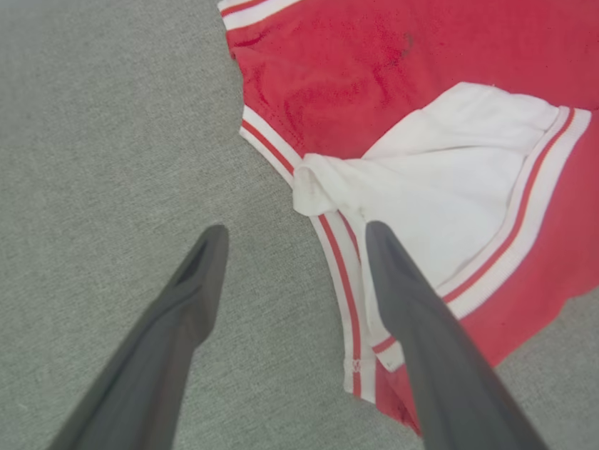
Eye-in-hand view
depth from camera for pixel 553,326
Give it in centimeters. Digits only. 17.8
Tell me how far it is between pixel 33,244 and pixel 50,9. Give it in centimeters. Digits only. 17.2
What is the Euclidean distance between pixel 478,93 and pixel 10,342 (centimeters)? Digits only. 29.3
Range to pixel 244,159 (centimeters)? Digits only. 20.0
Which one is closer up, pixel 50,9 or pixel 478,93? pixel 478,93
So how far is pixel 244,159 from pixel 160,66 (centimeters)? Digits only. 8.6
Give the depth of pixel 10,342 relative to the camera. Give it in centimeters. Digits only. 19.7
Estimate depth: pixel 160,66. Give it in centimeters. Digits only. 21.8
